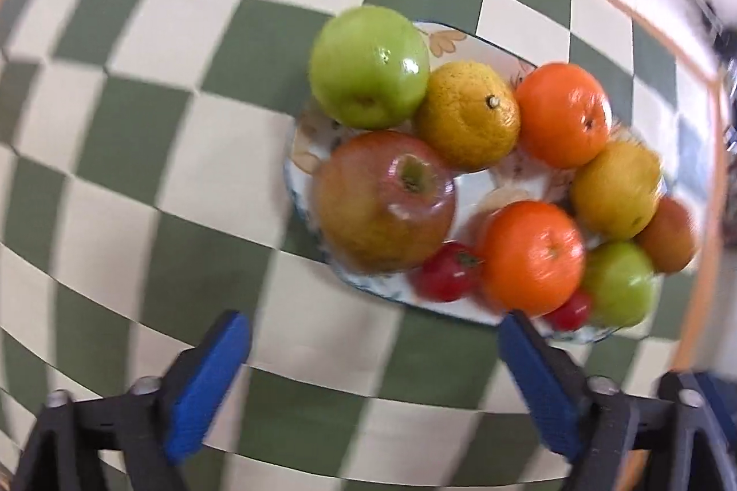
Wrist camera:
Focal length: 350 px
Input: If the photo is revealed on screen with a downward wipe, which of the red apple at x=385, y=194 or the orange at x=563, y=106 shows up first?
Output: the orange
Input: Would moving the red apple at x=385, y=194 rightward in the camera view bring it horizontally closer to the orange at x=563, y=106?
Output: yes
Input: To decrease the gap between the brown fruit at x=669, y=237 and the red apple at x=385, y=194 by moving only the brown fruit at x=669, y=237, do I sweep it left or right in the image?
Output: left
Input: With pixel columns counted from the left edge, is the brown fruit at x=669, y=237's column minus the centre column positive or negative?
Output: positive
